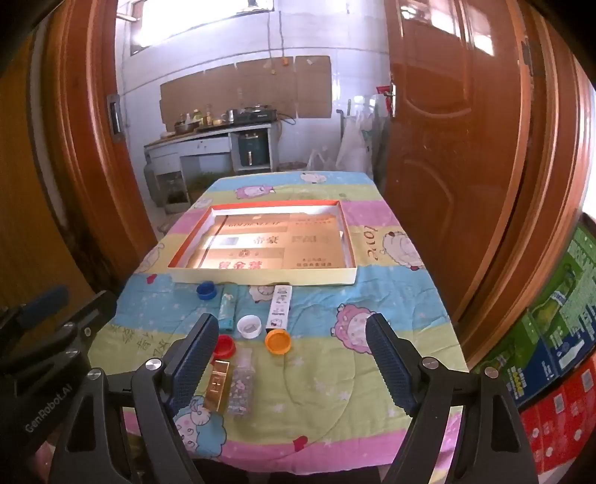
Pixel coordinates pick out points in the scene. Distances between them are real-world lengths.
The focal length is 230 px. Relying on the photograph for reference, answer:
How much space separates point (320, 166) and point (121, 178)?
1278 millimetres

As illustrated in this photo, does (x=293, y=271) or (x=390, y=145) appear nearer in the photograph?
(x=293, y=271)

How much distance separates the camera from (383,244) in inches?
16.15

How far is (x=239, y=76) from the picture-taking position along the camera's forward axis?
1670 millimetres

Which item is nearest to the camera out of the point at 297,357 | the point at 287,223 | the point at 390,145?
the point at 297,357

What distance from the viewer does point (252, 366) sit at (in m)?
0.24

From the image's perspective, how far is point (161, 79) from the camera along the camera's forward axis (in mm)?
1614

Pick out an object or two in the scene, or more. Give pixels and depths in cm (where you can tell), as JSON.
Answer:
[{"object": "table", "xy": [391, 298], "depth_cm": 30.6}, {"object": "cartoon-sheep cloth", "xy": [372, 368]}, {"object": "shallow cardboard tray", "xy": [260, 277], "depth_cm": 33.2}]

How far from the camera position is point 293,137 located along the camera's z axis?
6.600ft

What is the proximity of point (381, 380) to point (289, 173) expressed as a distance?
709mm

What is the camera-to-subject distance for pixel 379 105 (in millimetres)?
1720

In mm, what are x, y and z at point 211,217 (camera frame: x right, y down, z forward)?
(-192, -87, 508)

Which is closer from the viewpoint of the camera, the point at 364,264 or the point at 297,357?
the point at 297,357

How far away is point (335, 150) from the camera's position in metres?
2.05

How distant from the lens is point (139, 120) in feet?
6.16

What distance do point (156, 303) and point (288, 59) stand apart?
227.1 centimetres

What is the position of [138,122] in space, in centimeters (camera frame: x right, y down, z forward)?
(-181.3, -154.8, 189.8)

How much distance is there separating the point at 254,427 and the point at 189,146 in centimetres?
200.1
